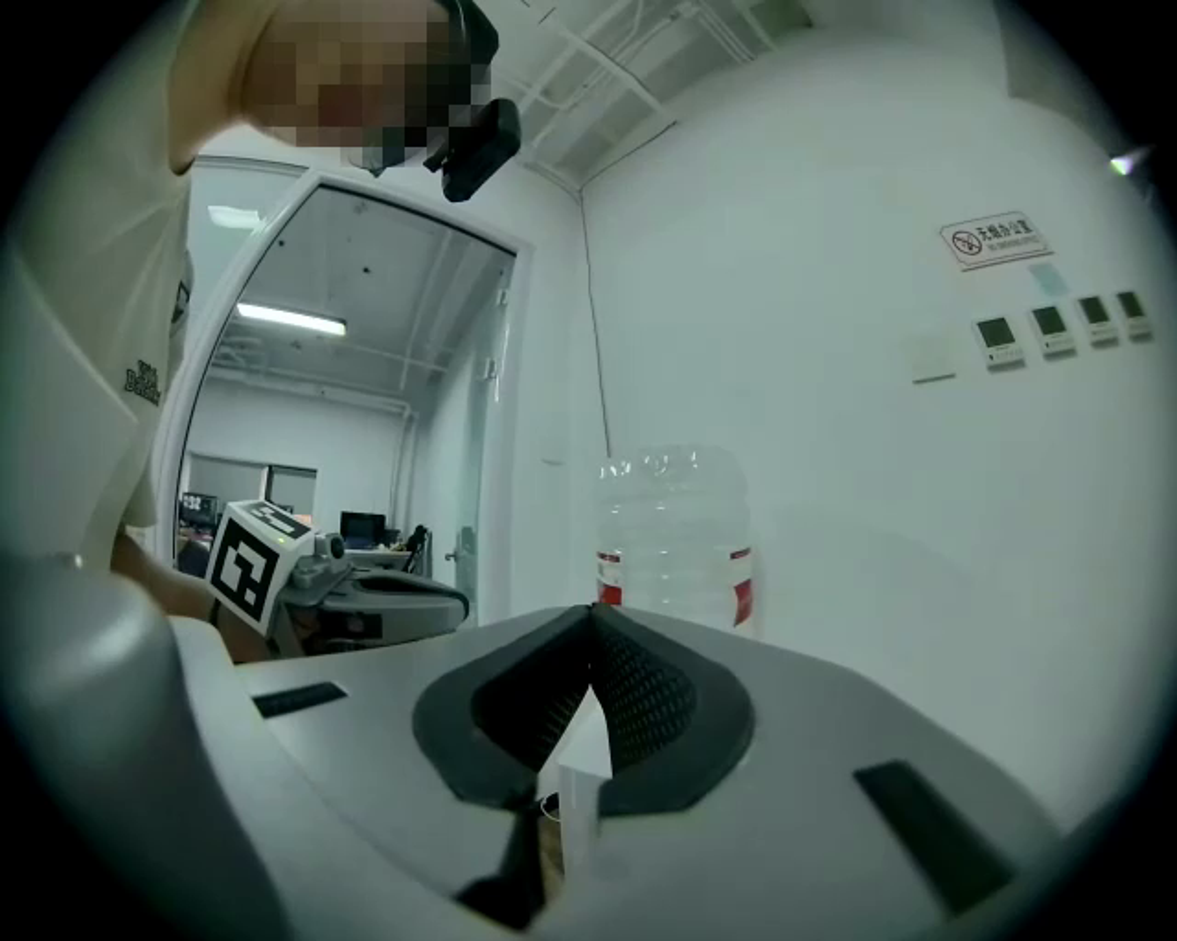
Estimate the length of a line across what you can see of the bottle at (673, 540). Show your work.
Real size ≈ 21.4 cm
Edges: (598, 542), (751, 538)
Apparent size = √((751 − 598)² + (542 − 538)²) = 153 px
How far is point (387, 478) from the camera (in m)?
3.429
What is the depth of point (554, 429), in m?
0.972
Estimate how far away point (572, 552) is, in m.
0.918
